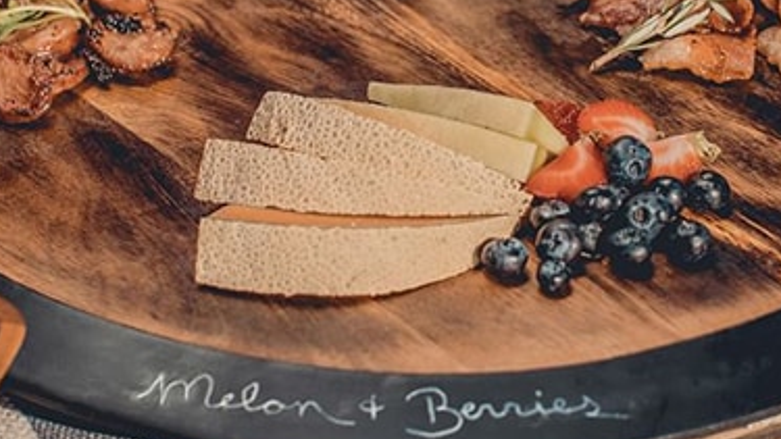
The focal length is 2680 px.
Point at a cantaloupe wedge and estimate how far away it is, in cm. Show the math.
Location: (332, 186)
Opposite edges: (198, 169), (511, 202)
Span in the image = √((511 - 198)² + (202 - 169)²) = 315 px
Actual span ≈ 12.2 cm
Distance = focal length · actual span / span in the image = 2680 · 12.2 / 315 = 103.8 cm
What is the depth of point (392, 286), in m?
1.009
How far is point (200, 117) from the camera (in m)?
1.111
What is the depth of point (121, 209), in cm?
105.7
